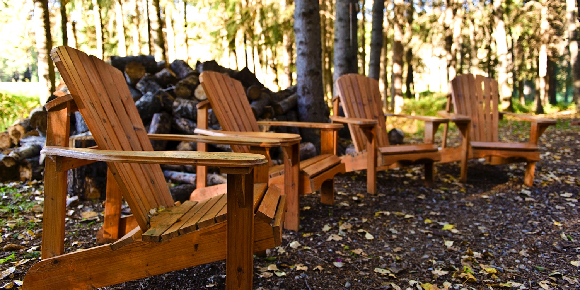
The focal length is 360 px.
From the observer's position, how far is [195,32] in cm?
1384

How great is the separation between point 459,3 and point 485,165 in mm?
9205

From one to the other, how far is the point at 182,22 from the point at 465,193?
15.6 meters

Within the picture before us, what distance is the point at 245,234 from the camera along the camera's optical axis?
4.70 feet

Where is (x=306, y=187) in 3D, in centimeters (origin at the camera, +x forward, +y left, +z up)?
(273, -13, -33)

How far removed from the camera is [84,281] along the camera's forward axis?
153cm

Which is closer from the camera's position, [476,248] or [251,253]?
[251,253]

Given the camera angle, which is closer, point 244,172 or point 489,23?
point 244,172

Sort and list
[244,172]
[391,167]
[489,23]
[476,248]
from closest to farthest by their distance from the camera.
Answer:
[244,172] < [476,248] < [391,167] < [489,23]

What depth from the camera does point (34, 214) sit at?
285 cm

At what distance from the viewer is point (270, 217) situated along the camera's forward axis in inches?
62.2

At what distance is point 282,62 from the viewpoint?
1725 centimetres

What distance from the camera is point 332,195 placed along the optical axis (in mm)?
3369

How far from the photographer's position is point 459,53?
18.3m

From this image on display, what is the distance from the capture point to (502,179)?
4.33 metres

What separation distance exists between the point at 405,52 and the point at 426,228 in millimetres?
16518

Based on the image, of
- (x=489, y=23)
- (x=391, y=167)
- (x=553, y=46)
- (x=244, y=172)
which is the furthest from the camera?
(x=489, y=23)

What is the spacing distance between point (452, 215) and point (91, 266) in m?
2.85

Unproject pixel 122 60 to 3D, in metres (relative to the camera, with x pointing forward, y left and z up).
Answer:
(4.52, 2.12, 1.07)

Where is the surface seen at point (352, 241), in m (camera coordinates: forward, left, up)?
(2.62, -0.46, -0.71)

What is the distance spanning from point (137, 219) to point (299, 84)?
357 centimetres

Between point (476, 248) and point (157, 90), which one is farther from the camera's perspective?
point (157, 90)

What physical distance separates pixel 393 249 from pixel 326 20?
11125 millimetres
